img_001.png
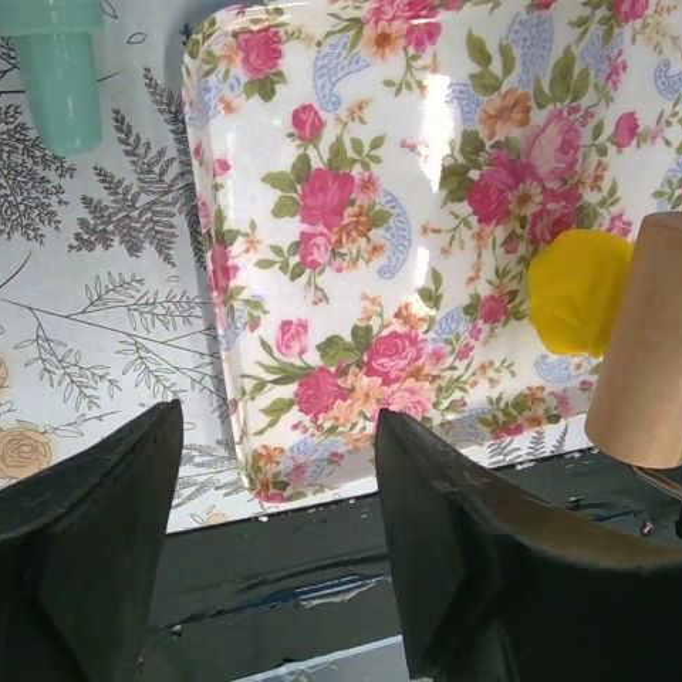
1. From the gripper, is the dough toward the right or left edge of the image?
right
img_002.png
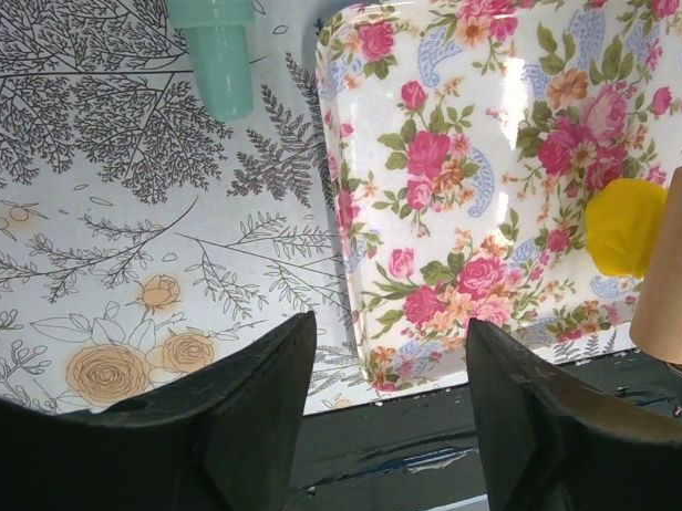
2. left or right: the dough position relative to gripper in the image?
right
